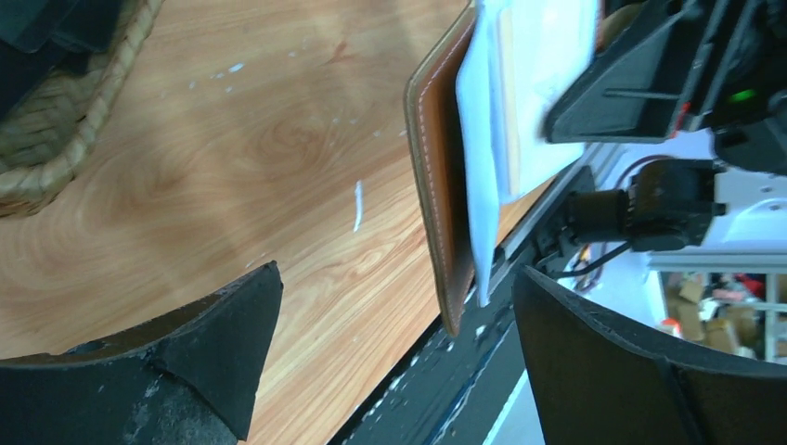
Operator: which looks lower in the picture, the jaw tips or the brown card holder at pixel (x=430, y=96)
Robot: the jaw tips
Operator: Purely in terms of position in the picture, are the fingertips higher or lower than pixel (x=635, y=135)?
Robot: lower
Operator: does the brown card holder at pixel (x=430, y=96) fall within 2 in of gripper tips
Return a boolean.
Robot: false
